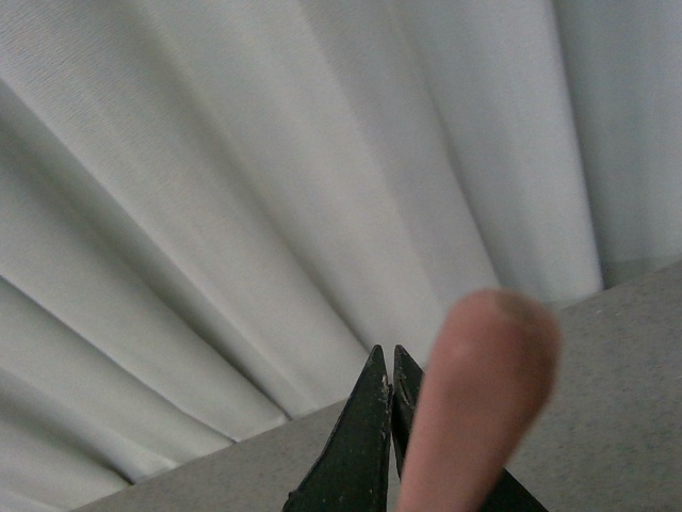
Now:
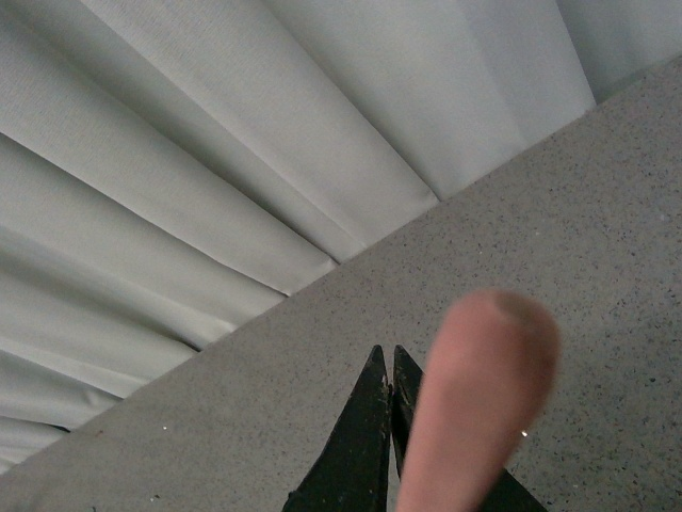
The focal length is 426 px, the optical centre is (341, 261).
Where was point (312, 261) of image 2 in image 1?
[266, 415]
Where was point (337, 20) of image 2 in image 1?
[326, 245]
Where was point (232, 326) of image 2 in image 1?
[173, 464]
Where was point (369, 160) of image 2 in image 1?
[333, 345]
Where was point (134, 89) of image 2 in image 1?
[147, 264]
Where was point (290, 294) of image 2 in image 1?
[238, 441]
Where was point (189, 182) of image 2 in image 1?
[173, 344]
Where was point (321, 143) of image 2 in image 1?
[296, 330]
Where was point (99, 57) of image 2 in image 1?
[126, 240]
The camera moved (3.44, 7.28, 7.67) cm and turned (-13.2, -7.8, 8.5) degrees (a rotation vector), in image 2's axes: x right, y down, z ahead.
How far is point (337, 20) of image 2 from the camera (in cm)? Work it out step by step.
In image 1: (326, 245)
Lens distortion: small
Without the rotation = (326, 245) rotated by (13.2, 7.8, -8.5) degrees = (375, 142)
Parallax in y = 142 - 20 = 122 px
Pixels from centre = 142 - 261 = -119 px
Depth = (focal length * move down - pixels from centre * move ahead) / parallax = (426 * 7.28 - (-119) * 7.67) / 122 = (3101.28 - (-912.73)) / 122 = 4014.01 / 122 = 32.9 cm
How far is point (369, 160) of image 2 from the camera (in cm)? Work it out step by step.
In image 1: (333, 345)
Lens distortion: small
Without the rotation = (333, 345) rotated by (13.2, 7.8, -8.5) degrees = (396, 242)
Parallax in y = 242 - 160 = 82 px
Pixels from centre = 242 - 261 = -19 px
Depth = (focal length * move down - pixels from centre * move ahead) / parallax = (426 * 7.28 - (-19) * 7.67) / 82 = (3101.28 - (-145.73)) / 82 = 3247.01 / 82 = 39.6 cm
